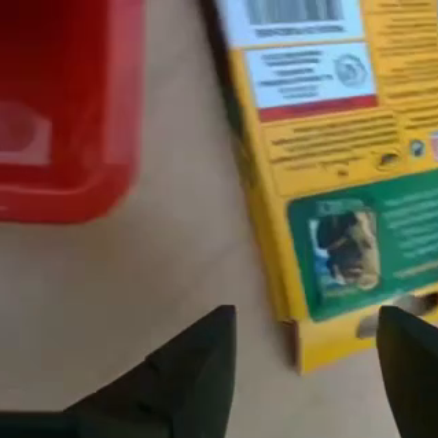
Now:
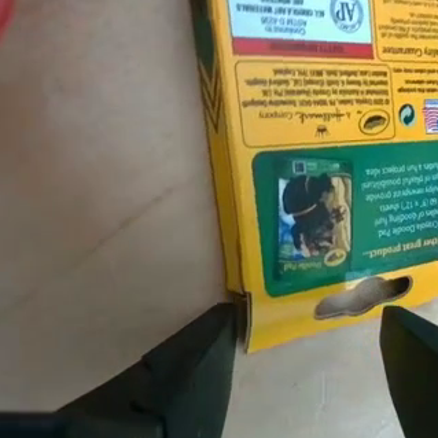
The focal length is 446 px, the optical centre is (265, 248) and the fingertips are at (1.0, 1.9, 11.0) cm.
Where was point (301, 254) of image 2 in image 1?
[337, 282]
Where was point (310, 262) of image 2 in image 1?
[347, 289]
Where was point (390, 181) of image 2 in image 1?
[409, 209]
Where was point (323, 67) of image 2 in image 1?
[336, 121]
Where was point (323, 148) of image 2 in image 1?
[345, 189]
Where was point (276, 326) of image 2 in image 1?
[323, 348]
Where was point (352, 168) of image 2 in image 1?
[373, 202]
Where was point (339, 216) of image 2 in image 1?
[367, 245]
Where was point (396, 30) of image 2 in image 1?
[396, 78]
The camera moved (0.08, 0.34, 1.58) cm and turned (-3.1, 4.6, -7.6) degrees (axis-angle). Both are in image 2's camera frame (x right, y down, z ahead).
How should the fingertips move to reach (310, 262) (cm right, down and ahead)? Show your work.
Match in image 1: (347, 289)
Lens distortion: small
Corrected for the turn = (347, 289) rotated by (3.1, -4.6, 7.6) degrees = (306, 272)
Shift in y = 272 - 262 = 10 px
Pixels from centre = 272 - 248 = 24 px
Depth = (focal length * move down - pixels from centre * move ahead) / shift = (446 * 0.34 - 24 * 1.58) / 10 = (151.64 - 37.92) / 10 = 113.72 / 10 = 11.4 cm
Right of the camera = (x - centre x) * depth / focal length = (310 - 265) * 11.4 / 446 = 1.2 cm
Down from the camera = (y - centre y) * depth / focal length = (262 - 248) * 11.4 / 446 = 0.4 cm
From the fingertips = (right, down, depth) - fingertips = (1.2, 0.4, 11.4) - (1.0, 1.9, 11.0) = (0.2, -1.5, 0.4) cm
Between the fingers? maybe
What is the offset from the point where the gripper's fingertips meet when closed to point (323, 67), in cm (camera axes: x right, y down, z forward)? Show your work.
Match in image 1: (336, 121)
Lens distortion: small
Corrected for the turn = (336, 121) rotated by (3.1, -4.6, 7.6) degrees = (318, 104)
Shift in y = 104 - 67 = 37 px
Pixels from centre = 104 - 248 = -144 px
Depth = (focal length * move down - pixels from centre * move ahead) / shift = (446 * 0.34 - (-144) * 1.58) / 37 = (151.64 - (-227.52)) / 37 = 379.16 / 37 = 10.2 cm
Right of the camera = (x - centre x) * depth / focal length = (323 - 265) * 10.2 / 446 = 1.3 cm
Down from the camera = (y - centre y) * depth / focal length = (67 - 248) * 10.2 / 446 = -4.1 cm
From the fingertips = (right, down, depth) - fingertips = (1.3, -4.1, 10.2) - (1.0, 1.9, 11.0) = (0.3, -6.0, -0.8) cm
Between the fingers? no
